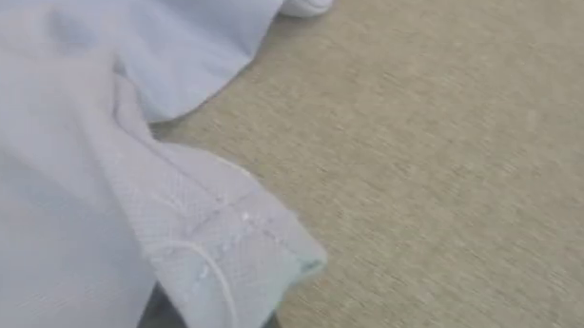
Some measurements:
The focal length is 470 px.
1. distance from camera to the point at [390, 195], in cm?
19.4 centimetres
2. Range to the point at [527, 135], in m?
0.214 metres
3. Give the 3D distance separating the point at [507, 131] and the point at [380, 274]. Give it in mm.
82 millimetres
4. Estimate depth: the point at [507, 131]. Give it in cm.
21.3 centimetres
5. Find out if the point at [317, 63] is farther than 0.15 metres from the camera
Yes
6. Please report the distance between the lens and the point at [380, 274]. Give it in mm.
181 millimetres
